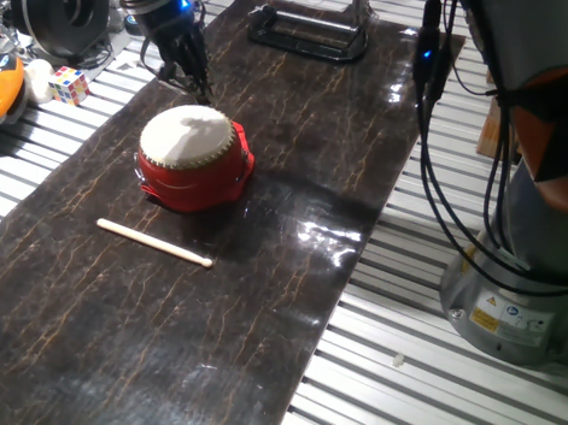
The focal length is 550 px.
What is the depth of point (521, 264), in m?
0.666
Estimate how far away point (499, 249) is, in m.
0.684
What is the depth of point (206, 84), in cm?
83.5
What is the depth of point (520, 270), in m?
0.669
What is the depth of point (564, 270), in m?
0.650
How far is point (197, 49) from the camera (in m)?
0.795
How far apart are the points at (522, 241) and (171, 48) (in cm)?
51.2
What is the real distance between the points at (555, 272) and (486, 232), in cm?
9.2
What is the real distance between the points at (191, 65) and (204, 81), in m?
0.053
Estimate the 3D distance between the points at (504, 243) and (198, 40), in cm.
51.0
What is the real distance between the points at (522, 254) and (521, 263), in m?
0.010
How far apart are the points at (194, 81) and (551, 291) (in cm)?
54.8
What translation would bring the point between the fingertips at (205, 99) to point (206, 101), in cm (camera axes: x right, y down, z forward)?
0.3, 0.6, -1.3
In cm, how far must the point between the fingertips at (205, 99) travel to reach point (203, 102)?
1.9
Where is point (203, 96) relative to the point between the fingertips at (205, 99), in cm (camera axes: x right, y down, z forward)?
-0.1, 0.0, -1.9
